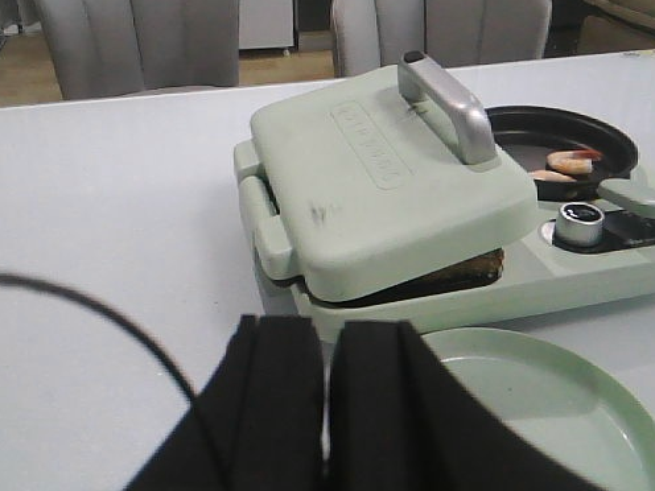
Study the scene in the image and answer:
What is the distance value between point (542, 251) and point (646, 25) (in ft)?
4.77

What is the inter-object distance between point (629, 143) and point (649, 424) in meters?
0.29

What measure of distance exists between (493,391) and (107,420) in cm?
24.9

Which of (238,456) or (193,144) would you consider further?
(193,144)

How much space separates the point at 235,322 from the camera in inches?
19.62

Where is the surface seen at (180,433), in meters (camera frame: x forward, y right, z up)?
(0.082, -0.018, -0.023)

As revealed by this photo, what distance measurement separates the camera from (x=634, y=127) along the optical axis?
802 mm

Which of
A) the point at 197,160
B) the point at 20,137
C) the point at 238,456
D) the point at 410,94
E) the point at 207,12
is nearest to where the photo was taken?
the point at 238,456

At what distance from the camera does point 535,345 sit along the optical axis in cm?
44.7

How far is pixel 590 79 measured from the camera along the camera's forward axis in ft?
3.10

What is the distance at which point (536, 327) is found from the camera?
49.0 centimetres

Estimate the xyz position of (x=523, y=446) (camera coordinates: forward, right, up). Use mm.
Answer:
(75, 22, -23)

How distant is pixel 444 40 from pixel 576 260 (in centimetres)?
106.5

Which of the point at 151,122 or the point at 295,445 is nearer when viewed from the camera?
the point at 295,445

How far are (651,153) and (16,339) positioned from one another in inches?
26.62

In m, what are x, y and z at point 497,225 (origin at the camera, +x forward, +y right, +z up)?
(0.411, 0.108, 0.013)

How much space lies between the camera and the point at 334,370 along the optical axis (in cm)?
10.6

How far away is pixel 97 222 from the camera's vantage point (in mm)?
617

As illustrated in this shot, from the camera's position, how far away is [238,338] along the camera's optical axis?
4.09 inches

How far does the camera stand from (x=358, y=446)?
0.09m

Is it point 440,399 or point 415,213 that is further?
point 415,213

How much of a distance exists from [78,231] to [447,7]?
41.71 inches

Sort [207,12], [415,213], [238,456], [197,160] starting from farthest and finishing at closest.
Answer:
[207,12] > [197,160] > [415,213] > [238,456]
